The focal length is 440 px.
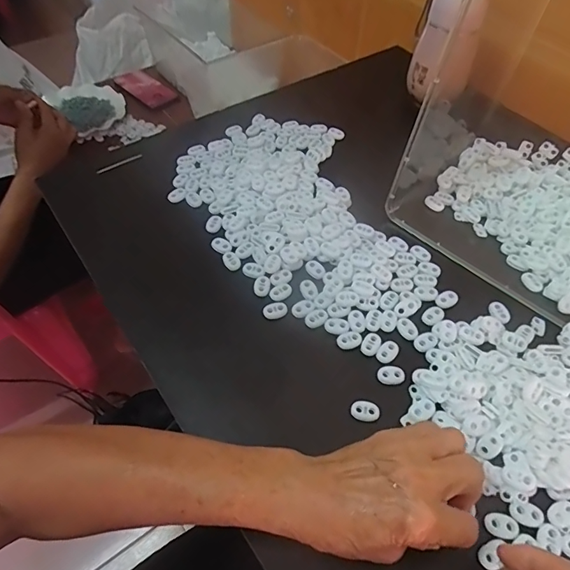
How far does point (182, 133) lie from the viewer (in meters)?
0.595

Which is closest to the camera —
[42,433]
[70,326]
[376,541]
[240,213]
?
[376,541]

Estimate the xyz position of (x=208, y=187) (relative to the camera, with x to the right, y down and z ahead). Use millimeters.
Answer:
(-89, -113, 504)

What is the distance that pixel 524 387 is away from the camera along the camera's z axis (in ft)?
1.170

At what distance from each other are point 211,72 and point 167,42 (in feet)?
1.406

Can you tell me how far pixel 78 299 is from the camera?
3.311 ft

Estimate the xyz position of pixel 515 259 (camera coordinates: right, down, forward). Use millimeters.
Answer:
(236, -26, 447)

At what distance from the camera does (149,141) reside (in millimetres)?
558

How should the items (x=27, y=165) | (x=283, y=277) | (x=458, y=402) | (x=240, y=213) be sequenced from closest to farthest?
1. (x=458, y=402)
2. (x=283, y=277)
3. (x=240, y=213)
4. (x=27, y=165)

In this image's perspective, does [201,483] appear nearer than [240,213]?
Yes

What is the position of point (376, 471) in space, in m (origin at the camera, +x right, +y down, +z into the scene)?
(0.056, 0.115, 0.269)

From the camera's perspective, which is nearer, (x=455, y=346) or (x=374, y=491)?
(x=374, y=491)

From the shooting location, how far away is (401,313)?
41.0cm

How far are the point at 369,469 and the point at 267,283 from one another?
0.206 m

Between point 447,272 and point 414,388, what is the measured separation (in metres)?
0.134

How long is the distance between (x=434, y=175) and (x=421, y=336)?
0.716 feet

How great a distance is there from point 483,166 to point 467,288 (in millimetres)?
170

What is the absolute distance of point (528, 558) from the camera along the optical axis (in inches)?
9.81

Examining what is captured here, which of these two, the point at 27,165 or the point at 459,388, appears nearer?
the point at 459,388

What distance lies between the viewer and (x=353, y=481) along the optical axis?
268mm

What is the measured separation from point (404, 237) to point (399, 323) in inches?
4.34

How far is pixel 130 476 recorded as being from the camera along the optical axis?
27.0 cm

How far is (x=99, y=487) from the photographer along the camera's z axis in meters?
0.267
